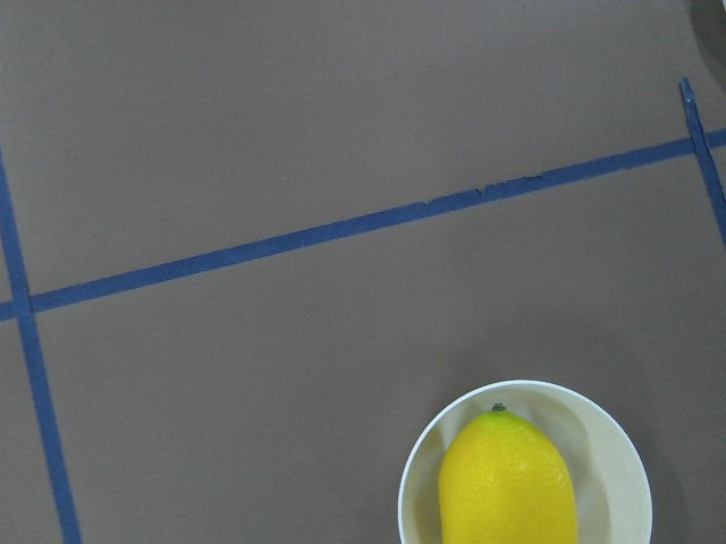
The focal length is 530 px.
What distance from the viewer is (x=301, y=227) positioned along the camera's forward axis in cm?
30.2

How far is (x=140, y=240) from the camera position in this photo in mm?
300

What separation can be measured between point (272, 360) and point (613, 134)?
0.238m

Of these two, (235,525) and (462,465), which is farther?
(235,525)

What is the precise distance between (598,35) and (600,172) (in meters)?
0.084

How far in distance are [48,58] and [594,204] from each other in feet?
1.085

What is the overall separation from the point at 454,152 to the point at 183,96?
0.161m

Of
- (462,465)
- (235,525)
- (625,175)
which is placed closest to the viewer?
(462,465)

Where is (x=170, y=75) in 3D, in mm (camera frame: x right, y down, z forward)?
(-113, -117, 309)

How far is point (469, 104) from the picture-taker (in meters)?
0.311

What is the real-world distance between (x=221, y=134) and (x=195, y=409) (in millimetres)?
157

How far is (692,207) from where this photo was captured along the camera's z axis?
0.307 metres

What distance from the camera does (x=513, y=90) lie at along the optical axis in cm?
31.2

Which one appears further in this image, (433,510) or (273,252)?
(273,252)

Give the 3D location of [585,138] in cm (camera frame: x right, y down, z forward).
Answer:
(13.1, -8.0, 31.0)

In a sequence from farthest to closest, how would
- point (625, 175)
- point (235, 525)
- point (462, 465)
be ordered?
point (625, 175)
point (235, 525)
point (462, 465)

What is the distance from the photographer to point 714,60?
0.316 metres

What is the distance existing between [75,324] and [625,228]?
1.043 ft

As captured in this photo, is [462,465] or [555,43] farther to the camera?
[555,43]

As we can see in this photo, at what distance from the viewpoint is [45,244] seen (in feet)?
0.979

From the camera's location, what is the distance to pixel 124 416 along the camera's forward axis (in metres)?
0.291

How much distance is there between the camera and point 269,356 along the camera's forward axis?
295 mm

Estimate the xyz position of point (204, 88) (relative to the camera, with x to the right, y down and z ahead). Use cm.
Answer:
(-9.3, -10.9, 30.8)
